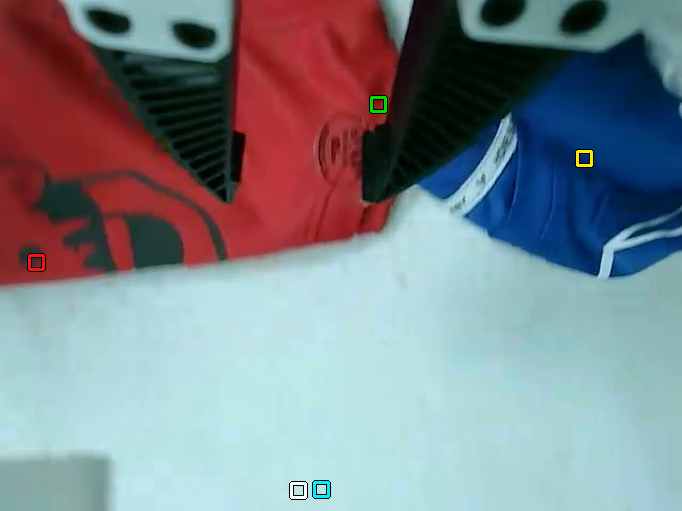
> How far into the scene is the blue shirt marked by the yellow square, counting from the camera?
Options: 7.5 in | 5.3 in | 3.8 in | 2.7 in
7.5 in
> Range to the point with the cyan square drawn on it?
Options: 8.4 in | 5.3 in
8.4 in
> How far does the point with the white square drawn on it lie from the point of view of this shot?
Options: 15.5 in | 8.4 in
8.4 in
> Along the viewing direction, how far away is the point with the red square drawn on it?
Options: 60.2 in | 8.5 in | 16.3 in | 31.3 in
8.5 in
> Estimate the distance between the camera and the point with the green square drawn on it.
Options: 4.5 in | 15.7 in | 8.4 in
8.4 in
